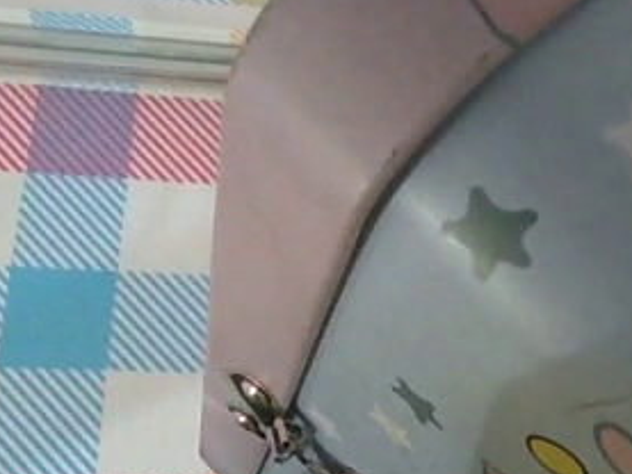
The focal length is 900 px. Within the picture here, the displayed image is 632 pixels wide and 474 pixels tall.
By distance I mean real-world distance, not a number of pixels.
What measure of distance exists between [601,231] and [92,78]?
33.24 inches

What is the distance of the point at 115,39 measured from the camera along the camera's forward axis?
0.851m

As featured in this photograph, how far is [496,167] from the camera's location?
0.064 meters

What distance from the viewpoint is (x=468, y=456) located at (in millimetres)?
82

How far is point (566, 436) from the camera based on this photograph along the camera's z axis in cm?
6.7

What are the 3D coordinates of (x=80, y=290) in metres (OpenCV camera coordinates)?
(-0.197, 0.046, 0.796)

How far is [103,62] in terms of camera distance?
85.3cm

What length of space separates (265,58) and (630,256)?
3.2 centimetres

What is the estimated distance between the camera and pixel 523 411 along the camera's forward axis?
69 millimetres

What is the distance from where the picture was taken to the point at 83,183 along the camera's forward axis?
830mm

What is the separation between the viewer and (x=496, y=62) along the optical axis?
0.065m

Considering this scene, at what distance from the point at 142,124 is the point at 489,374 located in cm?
81.1

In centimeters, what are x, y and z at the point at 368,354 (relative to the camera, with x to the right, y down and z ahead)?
(0.5, 1.1, 8.6)

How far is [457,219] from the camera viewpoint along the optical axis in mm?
65

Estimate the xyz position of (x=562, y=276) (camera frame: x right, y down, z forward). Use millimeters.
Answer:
(18, 3, 62)
